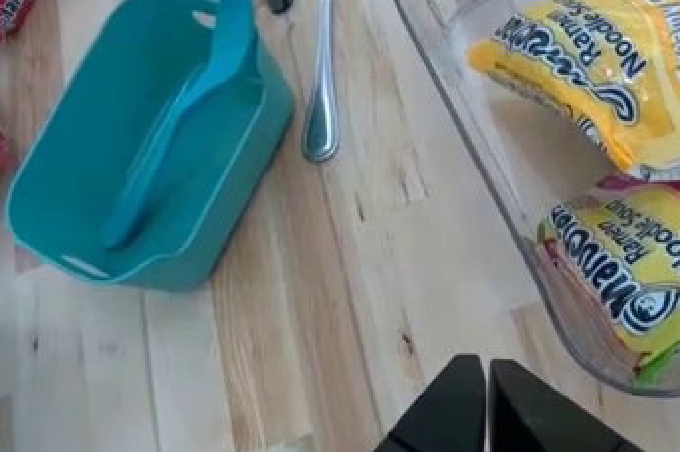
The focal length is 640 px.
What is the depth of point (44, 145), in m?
0.338
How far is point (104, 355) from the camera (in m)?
0.364
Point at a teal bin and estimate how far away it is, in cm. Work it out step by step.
Position in the image: (151, 50)
Edge pixels: (66, 95), (250, 197)
Span in the image = sqrt((250 - 66)^2 + (197 - 95)^2) = 210 px
True span ≈ 11.4 cm
Distance from the camera = focal length * true span / span in the image = 640 * 11.4 / 210 = 34.7 cm
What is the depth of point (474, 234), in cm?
32.0
